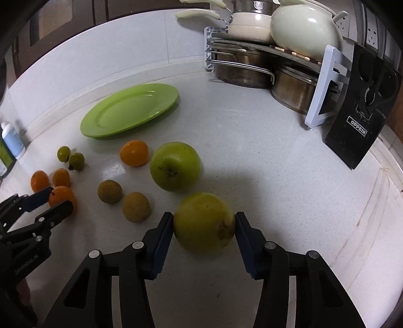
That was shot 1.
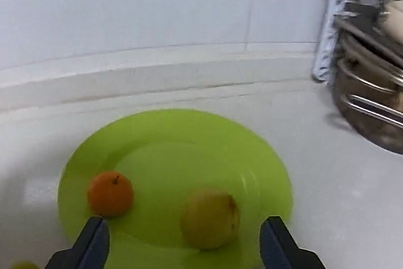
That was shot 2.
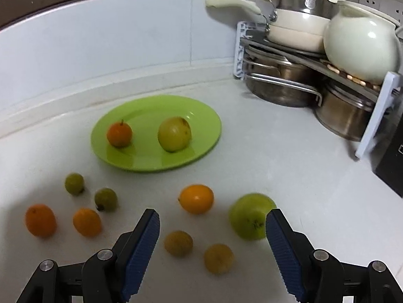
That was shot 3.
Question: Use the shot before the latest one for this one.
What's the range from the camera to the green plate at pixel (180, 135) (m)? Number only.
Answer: 0.353

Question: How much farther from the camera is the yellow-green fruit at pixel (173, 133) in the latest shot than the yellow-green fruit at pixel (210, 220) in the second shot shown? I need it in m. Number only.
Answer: 0.065

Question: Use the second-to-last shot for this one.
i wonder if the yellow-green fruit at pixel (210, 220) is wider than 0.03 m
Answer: Yep.

